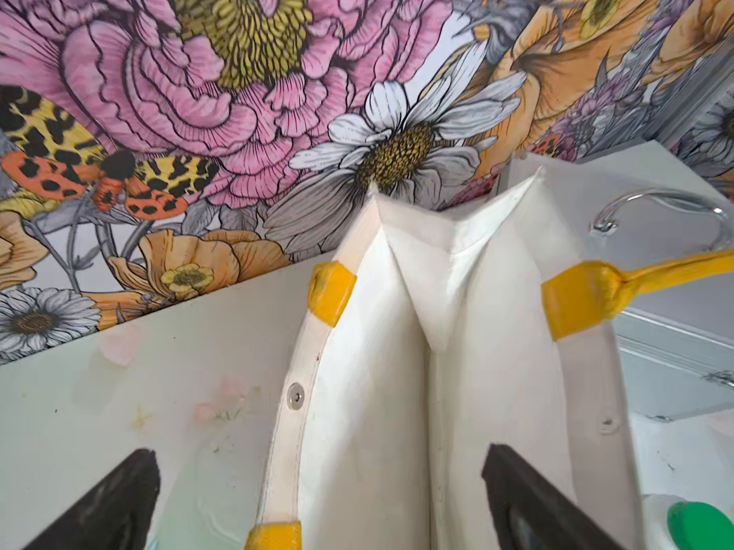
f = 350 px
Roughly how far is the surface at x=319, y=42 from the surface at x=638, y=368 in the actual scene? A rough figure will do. 40 cm
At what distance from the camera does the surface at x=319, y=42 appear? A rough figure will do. 27 cm
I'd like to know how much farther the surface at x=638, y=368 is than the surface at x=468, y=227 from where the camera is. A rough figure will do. 14 cm
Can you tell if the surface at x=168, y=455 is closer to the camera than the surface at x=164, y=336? yes
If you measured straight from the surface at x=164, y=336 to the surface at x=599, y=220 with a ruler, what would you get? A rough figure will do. 49 cm
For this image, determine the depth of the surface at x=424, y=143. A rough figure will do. 43 cm
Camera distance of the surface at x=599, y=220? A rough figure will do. 35 cm
